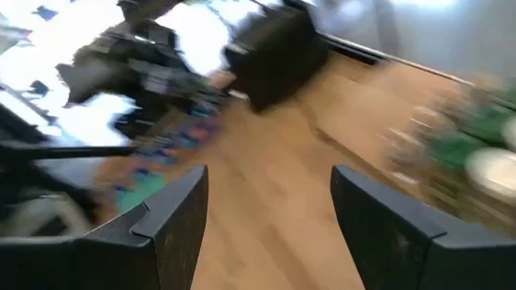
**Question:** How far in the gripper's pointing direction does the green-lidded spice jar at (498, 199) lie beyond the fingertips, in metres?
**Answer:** The approach depth from the fingertips to the green-lidded spice jar at (498, 199) is about 0.130 m.

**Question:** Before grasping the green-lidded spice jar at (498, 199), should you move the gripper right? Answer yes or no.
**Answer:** yes

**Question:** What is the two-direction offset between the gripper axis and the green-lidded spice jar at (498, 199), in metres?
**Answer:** To line the gripper up with the green-lidded spice jar at (498, 199) in its own frame, it should move 0.219 m right and 0.100 m down.

